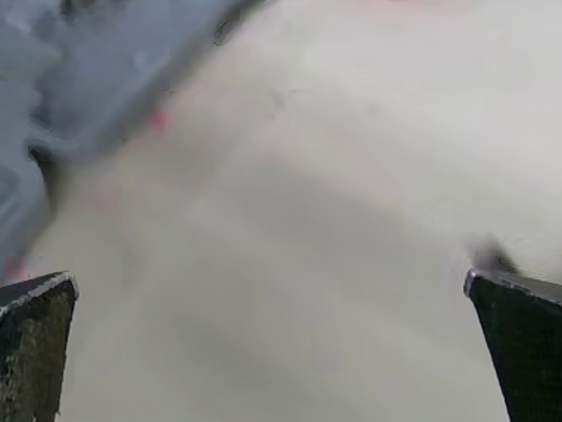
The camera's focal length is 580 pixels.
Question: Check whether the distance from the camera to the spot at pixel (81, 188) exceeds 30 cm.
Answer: No

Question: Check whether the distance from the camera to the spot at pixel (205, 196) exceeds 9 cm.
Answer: Yes

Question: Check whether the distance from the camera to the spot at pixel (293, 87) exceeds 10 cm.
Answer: Yes

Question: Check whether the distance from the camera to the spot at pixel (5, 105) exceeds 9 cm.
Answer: Yes

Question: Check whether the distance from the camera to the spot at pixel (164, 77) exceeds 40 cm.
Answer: No

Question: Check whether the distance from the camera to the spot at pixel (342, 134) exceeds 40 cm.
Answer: No

